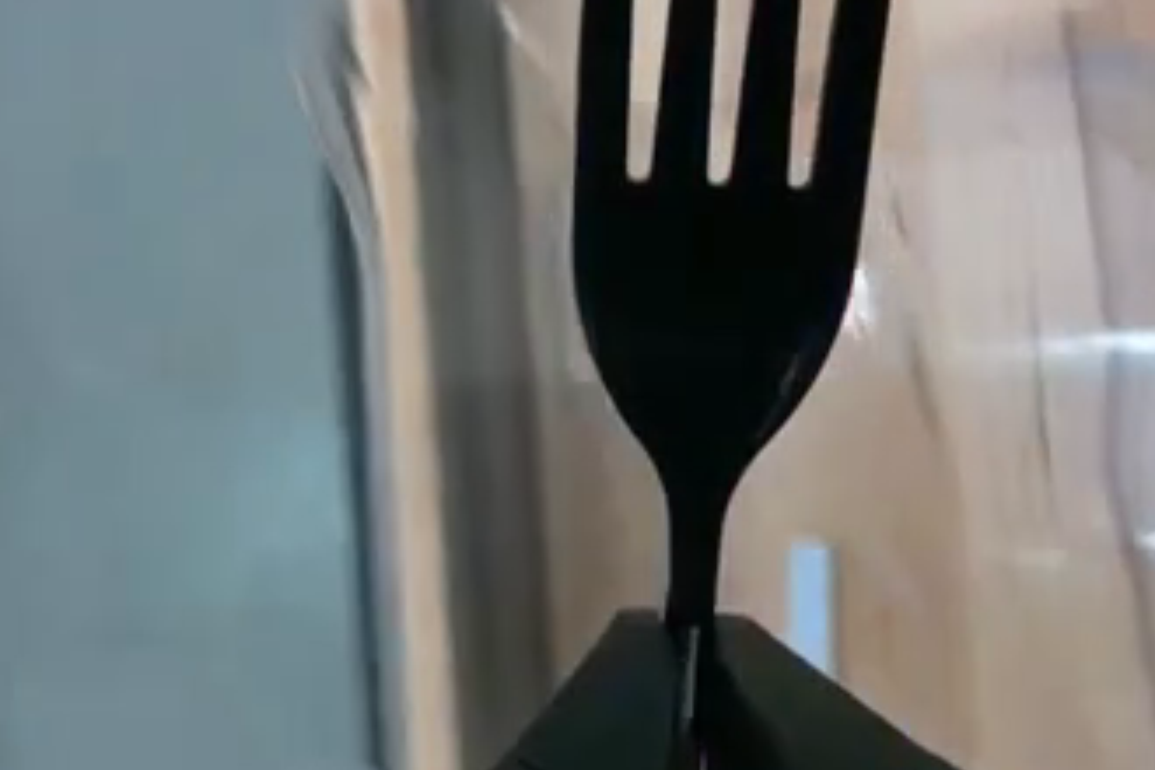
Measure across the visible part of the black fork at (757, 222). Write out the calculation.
Actual size ≈ 2.4 cm
Edges: (574, 210), (860, 230)
Size in the image = √((860 - 574)² + (230 - 210)²) = 287 px
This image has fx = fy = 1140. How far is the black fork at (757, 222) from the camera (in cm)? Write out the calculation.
Depth = focal length · actual size / size in the image = 1140 · 2.4 / 287 = 9.5 cm
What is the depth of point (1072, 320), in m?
0.240
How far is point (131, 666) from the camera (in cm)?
130.0
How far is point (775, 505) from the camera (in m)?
0.256
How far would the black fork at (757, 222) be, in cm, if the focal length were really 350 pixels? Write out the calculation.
Depth = focal length · actual size / size in the image = 350 · 2.4 / 287 = 2.9 cm
